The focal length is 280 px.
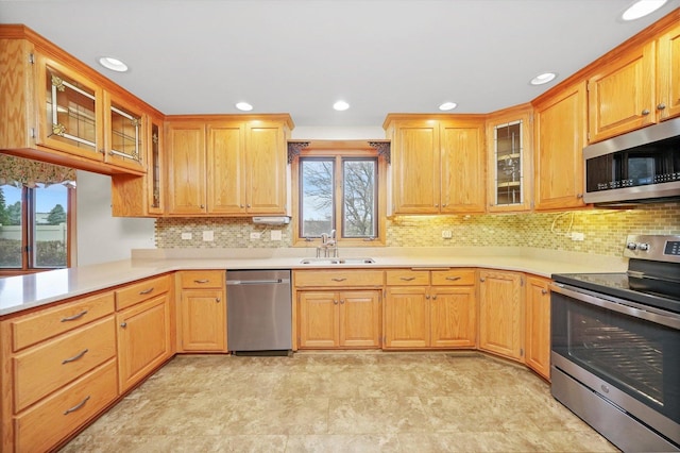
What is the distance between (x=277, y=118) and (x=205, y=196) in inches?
42.0

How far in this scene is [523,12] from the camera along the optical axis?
56.9 inches

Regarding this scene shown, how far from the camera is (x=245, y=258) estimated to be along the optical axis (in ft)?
9.78

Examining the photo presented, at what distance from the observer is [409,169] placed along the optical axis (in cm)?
279

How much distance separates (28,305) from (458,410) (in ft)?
8.12

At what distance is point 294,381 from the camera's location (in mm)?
2168

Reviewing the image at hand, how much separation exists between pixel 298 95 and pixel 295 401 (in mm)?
2358

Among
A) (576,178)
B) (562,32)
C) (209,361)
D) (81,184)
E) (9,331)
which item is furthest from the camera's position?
(81,184)

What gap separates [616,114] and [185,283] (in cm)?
352

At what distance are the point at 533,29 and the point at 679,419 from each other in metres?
2.06

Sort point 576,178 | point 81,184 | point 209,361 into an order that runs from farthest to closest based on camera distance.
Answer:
point 81,184
point 209,361
point 576,178

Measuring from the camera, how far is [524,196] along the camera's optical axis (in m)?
2.57

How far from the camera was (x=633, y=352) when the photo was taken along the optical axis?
145 centimetres

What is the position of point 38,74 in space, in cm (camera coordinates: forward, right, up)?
(162, -177, 89)

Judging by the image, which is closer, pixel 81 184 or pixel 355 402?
pixel 355 402

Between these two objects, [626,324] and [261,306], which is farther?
[261,306]

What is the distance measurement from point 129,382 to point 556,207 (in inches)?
138

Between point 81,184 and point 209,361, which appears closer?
point 209,361

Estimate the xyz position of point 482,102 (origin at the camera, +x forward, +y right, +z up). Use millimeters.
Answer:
(2514, 1298, 1125)

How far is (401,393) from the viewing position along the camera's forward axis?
200cm

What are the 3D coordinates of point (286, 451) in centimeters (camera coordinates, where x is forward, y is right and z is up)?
(151, -29, -123)

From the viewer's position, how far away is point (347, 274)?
257cm

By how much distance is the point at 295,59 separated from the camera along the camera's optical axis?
1827mm
